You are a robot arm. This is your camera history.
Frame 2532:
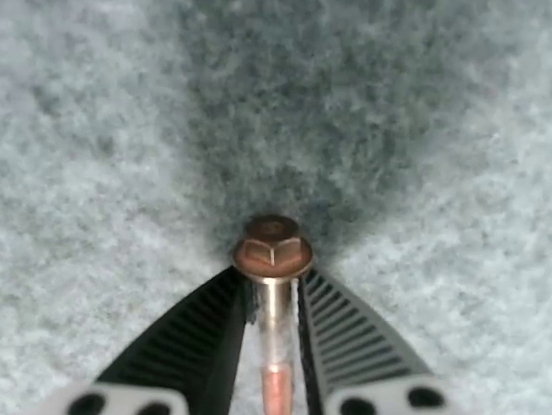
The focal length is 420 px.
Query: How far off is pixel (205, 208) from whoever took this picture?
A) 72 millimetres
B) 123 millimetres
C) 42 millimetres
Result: B) 123 millimetres
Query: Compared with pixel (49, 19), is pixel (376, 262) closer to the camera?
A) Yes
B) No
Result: B) No
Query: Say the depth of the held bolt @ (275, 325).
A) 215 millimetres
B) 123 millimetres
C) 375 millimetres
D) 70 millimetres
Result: B) 123 millimetres
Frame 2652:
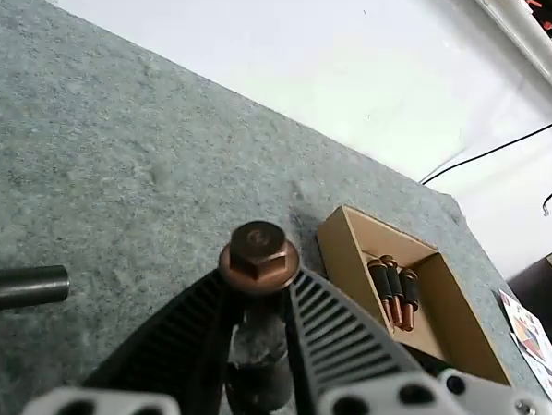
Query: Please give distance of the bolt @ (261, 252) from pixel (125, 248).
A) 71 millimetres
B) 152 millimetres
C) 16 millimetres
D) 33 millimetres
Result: B) 152 millimetres
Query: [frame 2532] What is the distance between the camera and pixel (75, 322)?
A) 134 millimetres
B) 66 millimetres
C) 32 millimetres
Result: A) 134 millimetres
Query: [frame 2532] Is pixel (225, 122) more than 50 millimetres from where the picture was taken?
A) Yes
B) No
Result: A) Yes
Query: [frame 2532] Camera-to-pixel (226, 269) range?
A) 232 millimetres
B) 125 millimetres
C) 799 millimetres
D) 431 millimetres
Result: B) 125 millimetres
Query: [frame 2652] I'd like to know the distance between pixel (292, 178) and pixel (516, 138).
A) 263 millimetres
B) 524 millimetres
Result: B) 524 millimetres
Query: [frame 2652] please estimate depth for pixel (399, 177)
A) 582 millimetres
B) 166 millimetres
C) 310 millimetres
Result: A) 582 millimetres
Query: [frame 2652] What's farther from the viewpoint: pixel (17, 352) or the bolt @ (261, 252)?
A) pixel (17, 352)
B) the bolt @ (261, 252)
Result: A) pixel (17, 352)
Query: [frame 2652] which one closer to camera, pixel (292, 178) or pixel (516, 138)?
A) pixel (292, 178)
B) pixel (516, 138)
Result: A) pixel (292, 178)
